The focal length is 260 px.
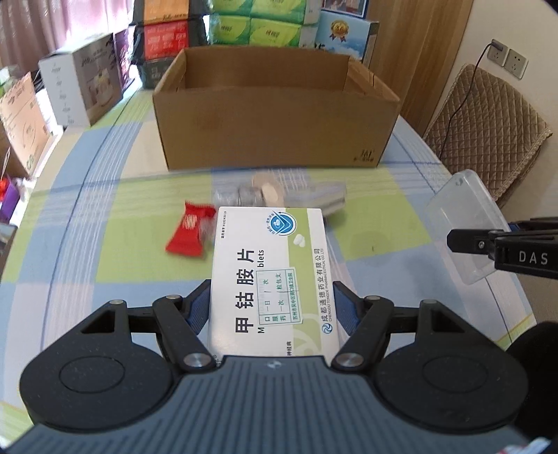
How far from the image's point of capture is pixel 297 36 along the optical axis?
45.2 cm

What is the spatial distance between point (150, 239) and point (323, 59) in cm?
44.5

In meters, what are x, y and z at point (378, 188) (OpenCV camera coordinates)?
(0.165, -0.052, 0.383)

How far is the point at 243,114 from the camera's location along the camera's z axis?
0.30 meters

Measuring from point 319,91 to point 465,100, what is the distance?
2.589 feet

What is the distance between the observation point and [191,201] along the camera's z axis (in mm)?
334

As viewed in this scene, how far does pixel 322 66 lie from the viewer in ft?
1.47

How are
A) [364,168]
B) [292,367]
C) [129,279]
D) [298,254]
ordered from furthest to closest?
[364,168] → [129,279] → [298,254] → [292,367]

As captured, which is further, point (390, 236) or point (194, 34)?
point (194, 34)

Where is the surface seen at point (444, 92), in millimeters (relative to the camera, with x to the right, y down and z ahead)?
(713, -536, 808)

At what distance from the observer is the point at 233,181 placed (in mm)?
365

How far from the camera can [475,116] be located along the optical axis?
649 mm

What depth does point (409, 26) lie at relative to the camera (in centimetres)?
58.6

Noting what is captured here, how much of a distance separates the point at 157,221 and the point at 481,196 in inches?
13.68

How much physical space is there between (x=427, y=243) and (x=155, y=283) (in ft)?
1.15

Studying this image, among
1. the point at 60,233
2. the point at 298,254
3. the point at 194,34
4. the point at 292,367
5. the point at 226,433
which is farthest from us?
the point at 194,34

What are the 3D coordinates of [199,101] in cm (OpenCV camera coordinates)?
(-8.9, -14.4, 28.0)

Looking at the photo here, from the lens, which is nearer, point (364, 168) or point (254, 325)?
point (254, 325)

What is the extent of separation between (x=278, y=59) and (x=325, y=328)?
47.6 centimetres

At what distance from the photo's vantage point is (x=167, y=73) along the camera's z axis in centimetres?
30.6

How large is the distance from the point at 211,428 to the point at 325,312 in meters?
0.10

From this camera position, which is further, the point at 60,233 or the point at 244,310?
the point at 60,233

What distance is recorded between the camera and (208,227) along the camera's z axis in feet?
0.91
